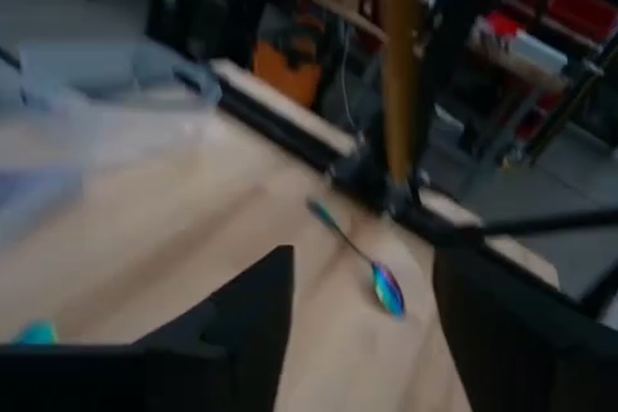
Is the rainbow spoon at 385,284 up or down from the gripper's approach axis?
down

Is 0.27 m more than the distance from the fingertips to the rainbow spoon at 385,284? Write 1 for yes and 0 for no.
0

